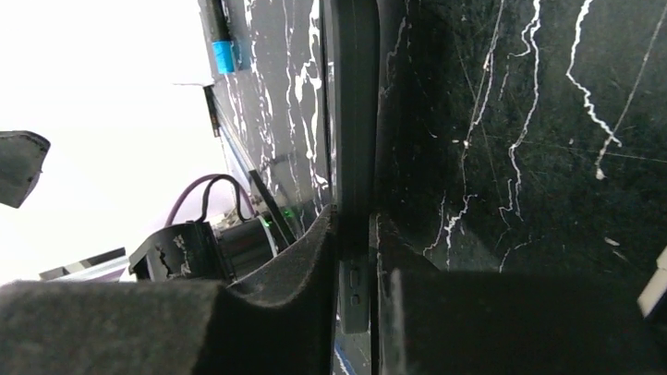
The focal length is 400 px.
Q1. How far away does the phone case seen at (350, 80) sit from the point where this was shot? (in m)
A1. 0.107

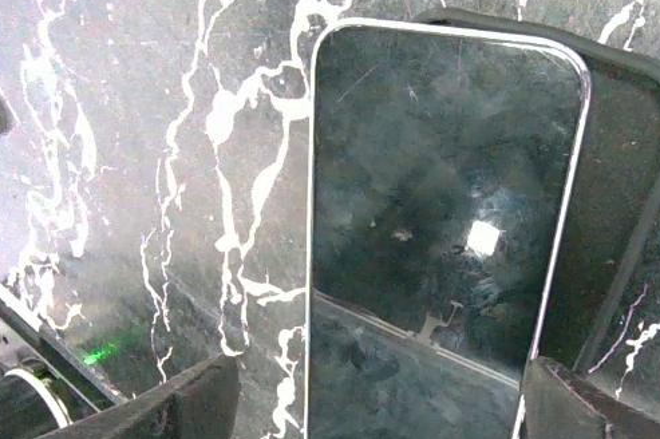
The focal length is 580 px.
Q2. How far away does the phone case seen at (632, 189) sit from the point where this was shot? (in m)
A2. 0.143

